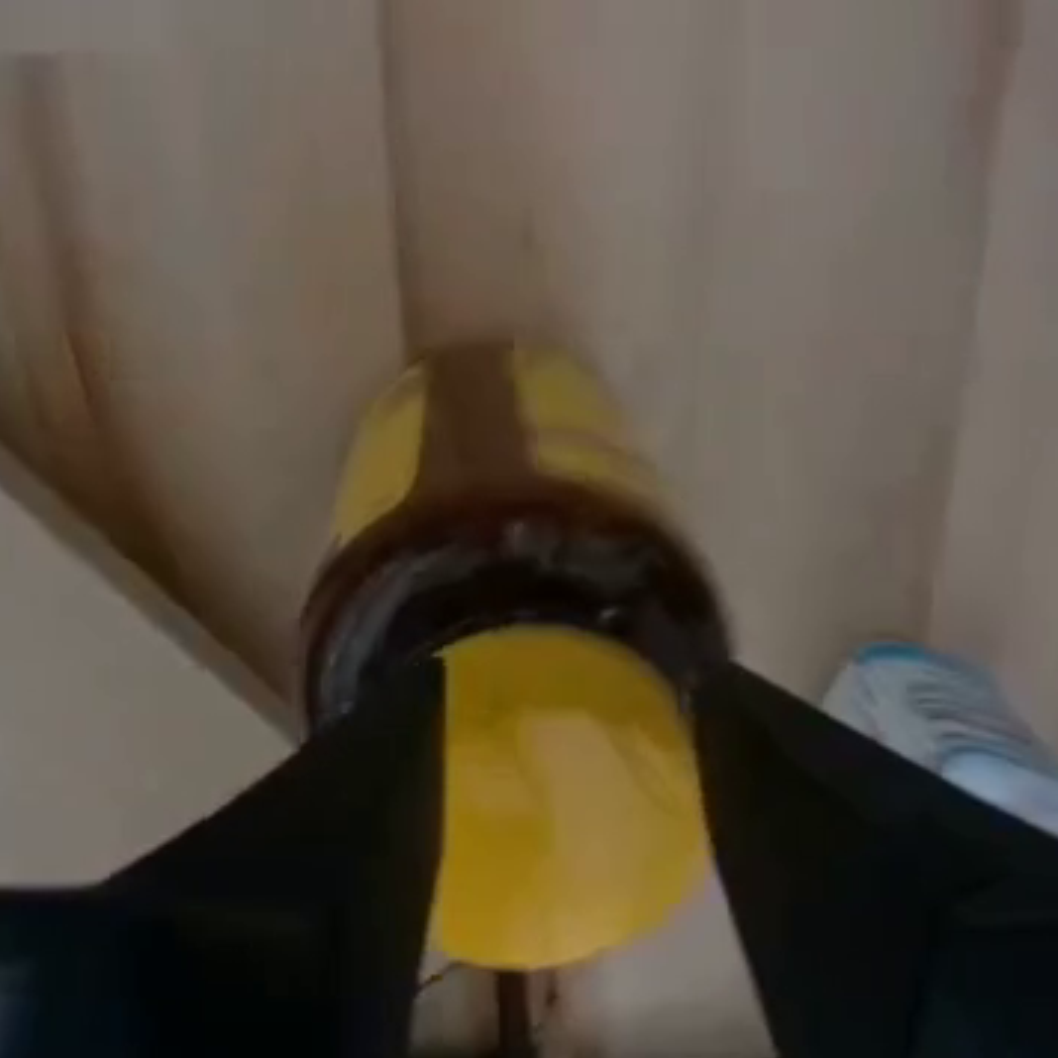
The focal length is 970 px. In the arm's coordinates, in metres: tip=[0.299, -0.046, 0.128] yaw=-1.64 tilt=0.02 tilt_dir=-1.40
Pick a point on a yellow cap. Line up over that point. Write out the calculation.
Yellow cap: pixel (572, 792)
Spot straight below the gripper: (578, 670)
Error right in the picture ≈ -0.001 m
Error up in the picture ≈ -0.013 m
Picture right, in the arm's axes = (cos(yaw), sin(yaw)) = (cos(-1.64), sin(-1.64)) = (-0.069, -0.998)
Picture up, in the arm's axes = (-sin(yaw), cos(yaw)) = (0.998, -0.069)
Move = error right × picture right + error up × picture up = -0.001 × (-0.069, -0.998) + (-0.013) × (0.998, -0.069) = (-0.013, 0.002) m
New position = tip + move = (0.299, -0.046) + (-0.013, 0.002) = (0.286, -0.044) m
Length of the move = √((-0.013)² + 0.002²) = 0.013 m
Lined up already (within 0.02 m)? 0.013 < 0.02, so yes
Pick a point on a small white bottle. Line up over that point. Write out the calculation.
Small white bottle: pixel (910, 696)
Spot straight below the gripper: (578, 670)
Error right in the picture ≈ 0.101 m
Error up in the picture ≈ -0.070 m
Picture right, in the arm's axes = (cos(yaw), sin(yaw)) = (cos(-1.64), sin(-1.64)) = (-0.069, -0.998)
Picture up, in the arm's axes = (-sin(yaw), cos(yaw)) = (0.998, -0.069)
Move = error right × picture right + error up × picture up = 0.101 × (-0.069, -0.998) + (-0.070) × (0.998, -0.069) = (-0.077, -0.096) m
New position = tip + move = (0.299, -0.046) + (-0.077, -0.096) = (0.222, -0.142) m
Length of the move = √((-0.077)² + (-0.096)²) = 0.123 m
Lined up already (within 0.02 m)? 0.123 ≥ 0.02, so no
